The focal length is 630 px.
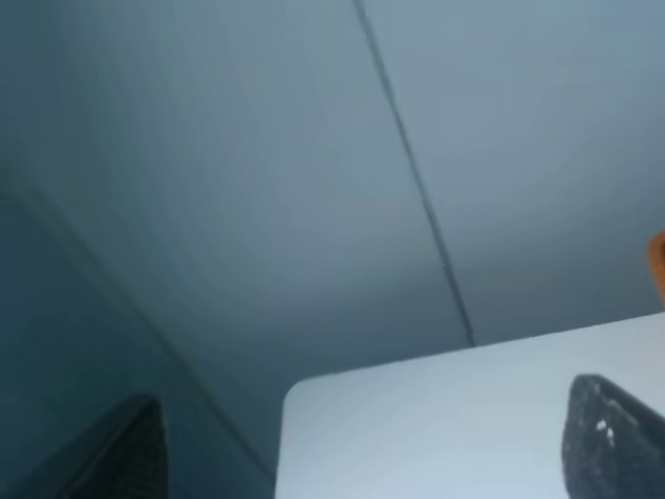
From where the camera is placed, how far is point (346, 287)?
0.82 m

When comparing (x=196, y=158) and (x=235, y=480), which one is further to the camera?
(x=235, y=480)

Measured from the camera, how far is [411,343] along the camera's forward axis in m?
0.88

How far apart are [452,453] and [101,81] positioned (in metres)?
0.52

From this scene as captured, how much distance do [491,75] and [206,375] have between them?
58.4 cm

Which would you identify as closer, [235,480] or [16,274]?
[16,274]

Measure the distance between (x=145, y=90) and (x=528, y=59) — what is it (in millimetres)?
383

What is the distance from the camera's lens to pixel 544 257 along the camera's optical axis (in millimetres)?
781

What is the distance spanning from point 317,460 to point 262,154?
0.34m

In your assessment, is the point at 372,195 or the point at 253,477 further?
the point at 253,477

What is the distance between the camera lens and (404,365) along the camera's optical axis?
2.422ft

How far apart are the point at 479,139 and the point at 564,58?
112 mm

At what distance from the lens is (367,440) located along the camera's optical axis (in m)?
0.68

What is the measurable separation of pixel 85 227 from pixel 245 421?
0.42 m

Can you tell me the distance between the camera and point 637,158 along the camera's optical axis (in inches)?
27.16

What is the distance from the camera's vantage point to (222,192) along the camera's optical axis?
0.73 m

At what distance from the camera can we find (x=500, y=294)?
2.703 ft

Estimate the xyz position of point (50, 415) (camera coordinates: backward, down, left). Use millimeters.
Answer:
(-707, 188, 311)

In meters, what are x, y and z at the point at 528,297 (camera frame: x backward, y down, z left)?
(-0.826, 0.068, -0.256)

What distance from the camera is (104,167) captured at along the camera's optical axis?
71.0 centimetres

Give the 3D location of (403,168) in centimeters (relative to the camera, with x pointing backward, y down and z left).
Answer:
(-70.4, -8.6, -8.1)
